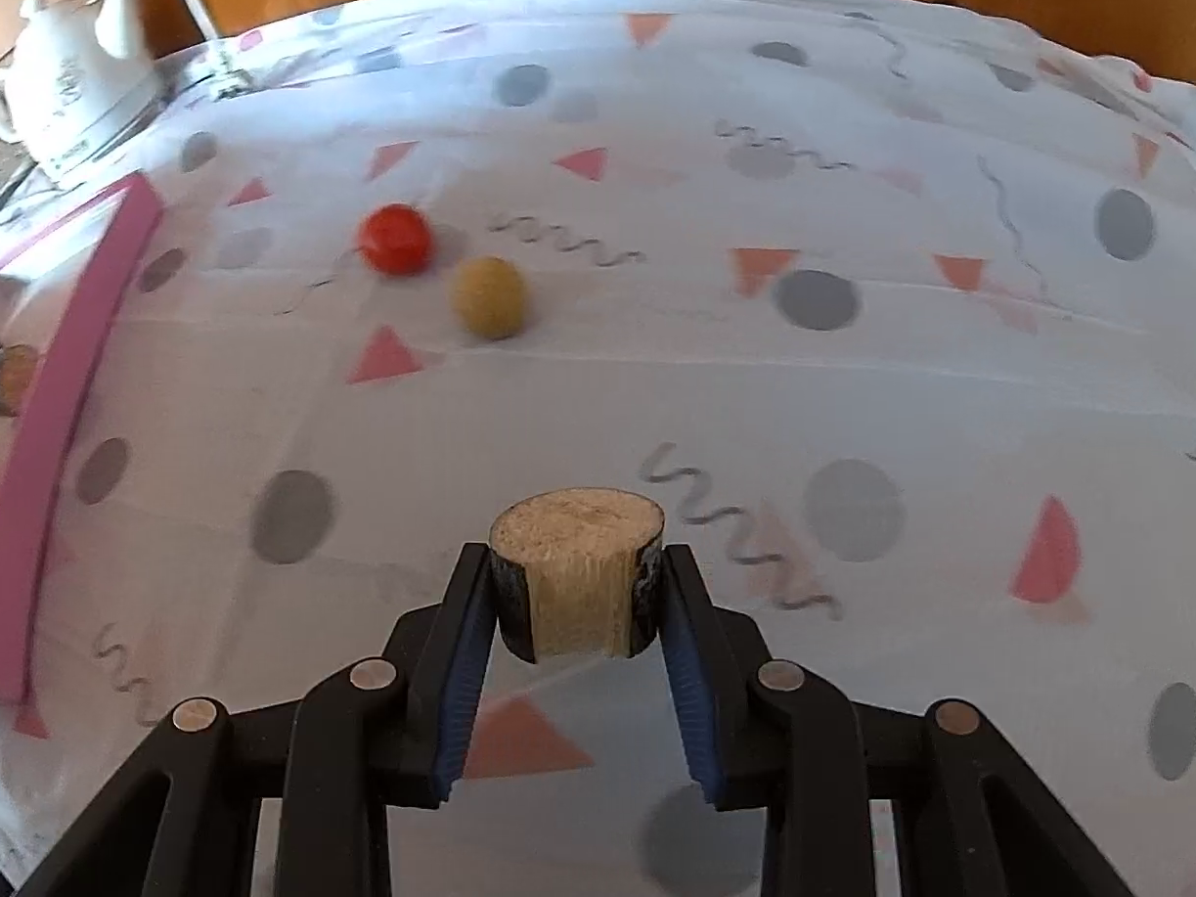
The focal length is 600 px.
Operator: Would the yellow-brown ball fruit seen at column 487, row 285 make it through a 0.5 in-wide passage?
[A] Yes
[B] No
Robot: B
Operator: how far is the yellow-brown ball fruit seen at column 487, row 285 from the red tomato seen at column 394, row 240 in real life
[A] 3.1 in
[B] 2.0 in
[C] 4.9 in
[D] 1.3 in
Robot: B
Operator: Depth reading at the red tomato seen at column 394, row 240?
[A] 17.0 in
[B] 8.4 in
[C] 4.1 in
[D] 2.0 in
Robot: B
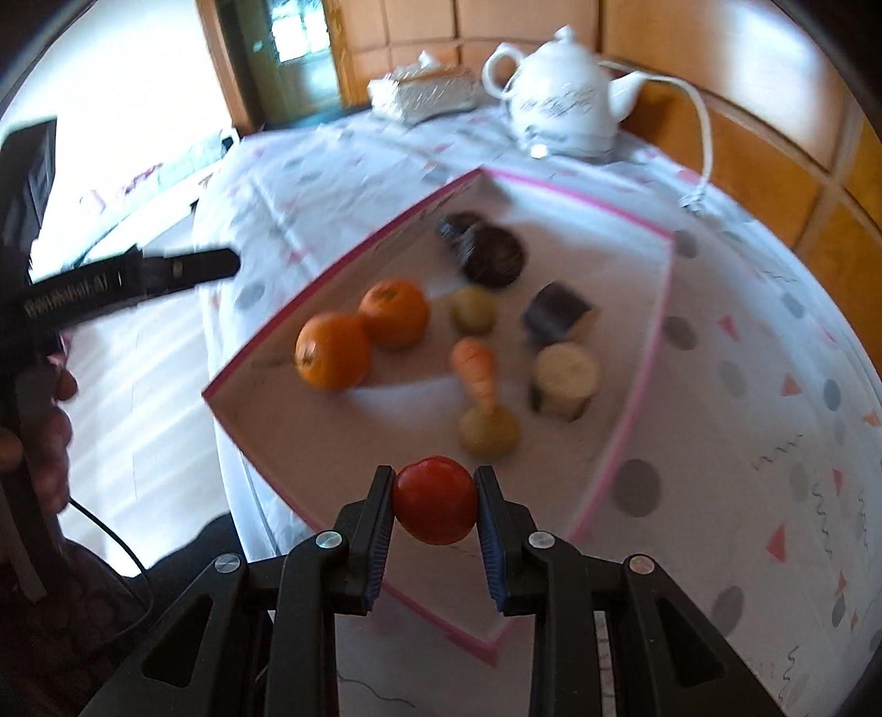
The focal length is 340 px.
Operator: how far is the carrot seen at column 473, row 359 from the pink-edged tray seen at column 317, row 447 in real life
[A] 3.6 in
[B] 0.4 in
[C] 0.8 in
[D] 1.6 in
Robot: A
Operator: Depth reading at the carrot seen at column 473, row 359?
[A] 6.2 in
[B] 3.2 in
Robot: A
